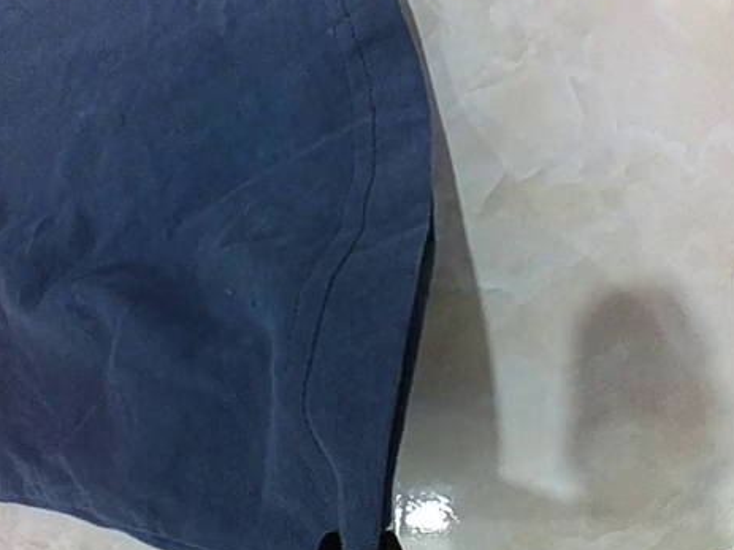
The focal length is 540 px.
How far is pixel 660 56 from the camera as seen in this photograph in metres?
0.134

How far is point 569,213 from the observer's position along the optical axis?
14.3 cm

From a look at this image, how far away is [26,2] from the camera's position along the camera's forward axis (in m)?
0.186

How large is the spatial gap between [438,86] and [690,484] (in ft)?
0.466

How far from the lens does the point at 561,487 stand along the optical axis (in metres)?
0.146

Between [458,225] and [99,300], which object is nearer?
[458,225]

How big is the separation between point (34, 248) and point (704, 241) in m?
0.229

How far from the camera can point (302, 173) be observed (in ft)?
0.515

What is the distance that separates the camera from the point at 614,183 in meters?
0.139

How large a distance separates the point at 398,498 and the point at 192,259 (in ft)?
0.325

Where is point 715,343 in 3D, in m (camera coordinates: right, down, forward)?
(0.101, 0.020, 0.134)

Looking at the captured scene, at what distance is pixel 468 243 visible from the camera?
150 millimetres

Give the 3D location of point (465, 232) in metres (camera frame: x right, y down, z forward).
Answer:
(0.028, -0.012, 0.150)

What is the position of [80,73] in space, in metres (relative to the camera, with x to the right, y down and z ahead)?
(-0.110, -0.078, 0.178)

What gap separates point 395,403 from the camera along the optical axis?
0.462 ft

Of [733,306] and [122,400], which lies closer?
[733,306]

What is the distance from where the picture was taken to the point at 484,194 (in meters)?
0.148

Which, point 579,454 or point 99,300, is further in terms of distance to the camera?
point 99,300

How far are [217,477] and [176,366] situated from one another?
39mm

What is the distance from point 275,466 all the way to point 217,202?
0.084m

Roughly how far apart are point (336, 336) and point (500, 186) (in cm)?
6.2
